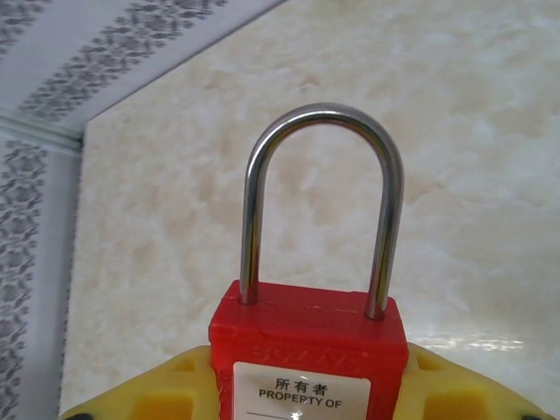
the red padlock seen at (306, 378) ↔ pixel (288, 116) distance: 5.0 cm
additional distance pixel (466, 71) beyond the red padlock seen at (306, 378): 23.6 cm
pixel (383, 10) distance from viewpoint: 36.9 cm
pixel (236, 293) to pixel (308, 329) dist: 2.0 cm
